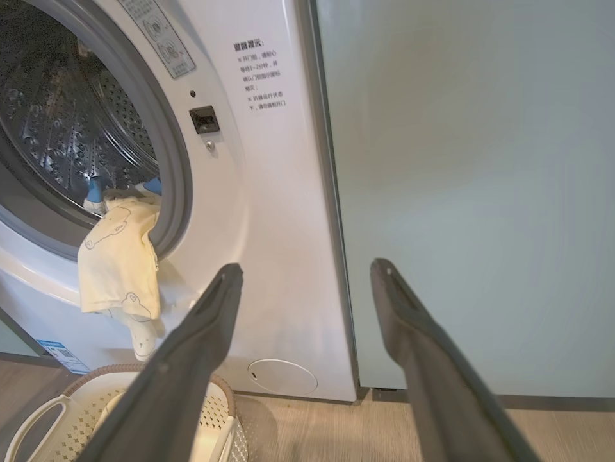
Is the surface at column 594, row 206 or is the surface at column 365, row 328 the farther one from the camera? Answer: the surface at column 365, row 328
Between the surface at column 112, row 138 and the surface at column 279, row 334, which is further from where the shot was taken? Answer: the surface at column 112, row 138
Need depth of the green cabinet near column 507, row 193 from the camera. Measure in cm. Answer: 25.0cm
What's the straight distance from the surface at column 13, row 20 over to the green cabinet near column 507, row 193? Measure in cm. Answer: 57.3cm
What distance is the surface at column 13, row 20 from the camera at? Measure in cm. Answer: 35.4cm
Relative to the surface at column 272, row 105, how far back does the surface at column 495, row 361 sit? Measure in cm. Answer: 14.1cm
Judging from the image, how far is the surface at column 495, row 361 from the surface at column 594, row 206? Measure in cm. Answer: 22.7cm
